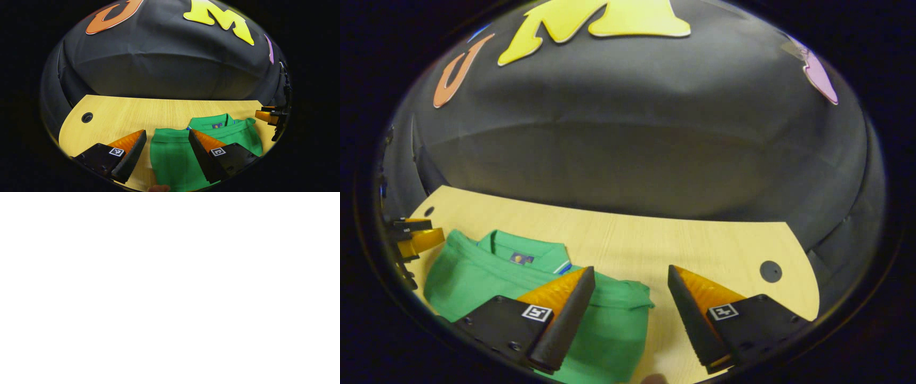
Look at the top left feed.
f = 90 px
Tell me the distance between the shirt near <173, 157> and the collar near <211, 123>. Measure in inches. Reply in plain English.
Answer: Measured point to point, the shirt near <173, 157> and the collar near <211, 123> are 6.0 in apart.
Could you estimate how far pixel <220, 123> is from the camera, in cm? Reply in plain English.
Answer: Pixel <220, 123> appears at a camera distance of 21.5 cm.
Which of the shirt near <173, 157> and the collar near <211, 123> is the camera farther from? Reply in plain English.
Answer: Of the shirt near <173, 157> and the collar near <211, 123>, the more remote from the camera is the collar.
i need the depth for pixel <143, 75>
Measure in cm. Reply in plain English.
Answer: The distance from the camera to pixel <143, 75> is 25.4 cm.
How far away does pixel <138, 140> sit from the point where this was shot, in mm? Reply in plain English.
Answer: Pixel <138, 140> appears at a camera distance of 101 mm.
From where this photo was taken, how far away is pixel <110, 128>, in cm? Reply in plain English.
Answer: Pixel <110, 128> lies at roughly 16.7 cm from the camera.
